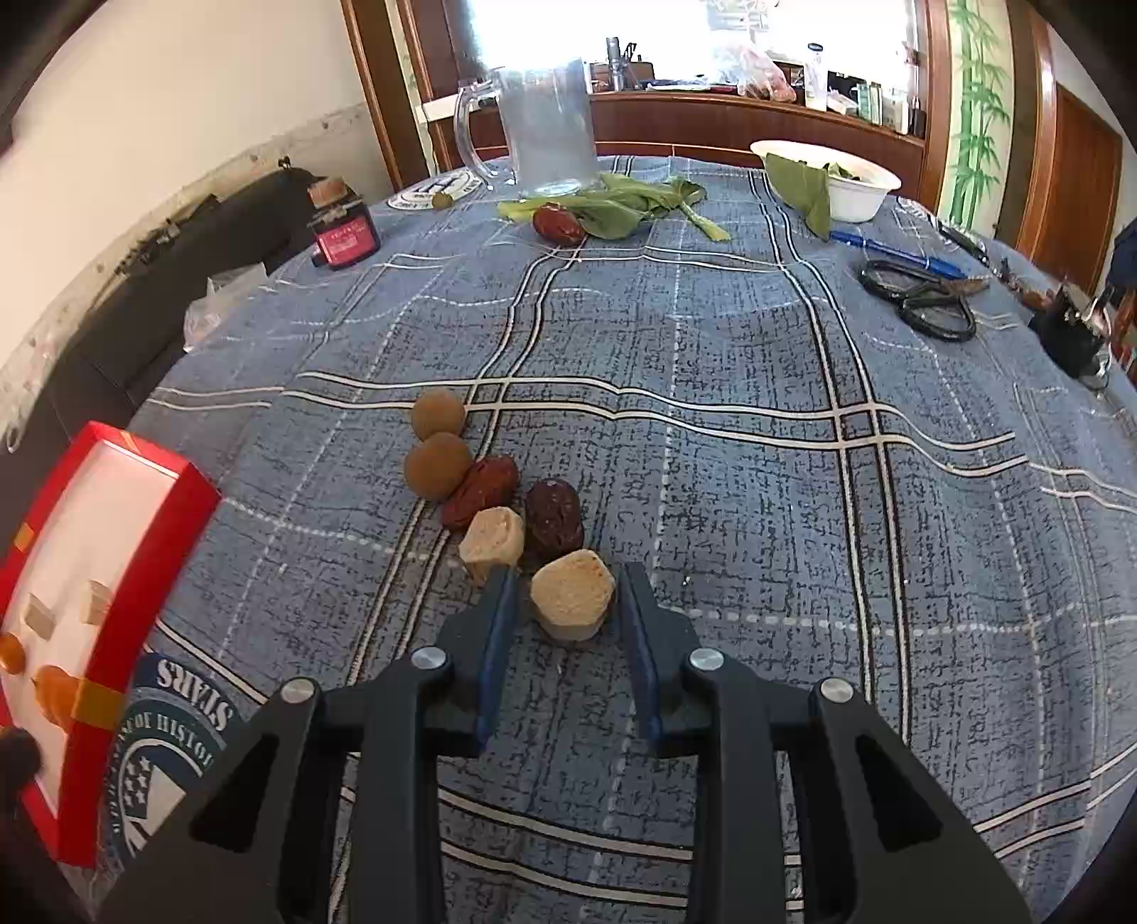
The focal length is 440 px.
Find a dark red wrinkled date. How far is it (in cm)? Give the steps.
Location: (553, 516)
Edge pixels: (526, 523), (583, 522)
Size in the image = √((583 − 526)² + (523 − 522)²) = 57 px
Real size ≈ 1.7 cm
Distance from the camera = focal length × real size ÷ size in the image = 440 × 1.7 ÷ 57 = 13.1 cm
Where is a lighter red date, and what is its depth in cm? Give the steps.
Location: (482, 491)
Edge pixels: (442, 509), (518, 469)
Size in the image = √((518 − 442)² + (509 − 469)²) = 86 px
Real size ≈ 2.9 cm
Distance from the camera = focal length × real size ÷ size in the image = 440 × 2.9 ÷ 86 = 14.8 cm
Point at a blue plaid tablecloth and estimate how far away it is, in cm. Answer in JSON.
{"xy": [711, 370], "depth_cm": 17.8}
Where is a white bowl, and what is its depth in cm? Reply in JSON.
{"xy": [846, 185], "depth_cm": 24.3}
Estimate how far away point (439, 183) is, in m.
0.44
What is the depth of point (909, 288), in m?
0.21
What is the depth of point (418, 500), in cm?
15.4
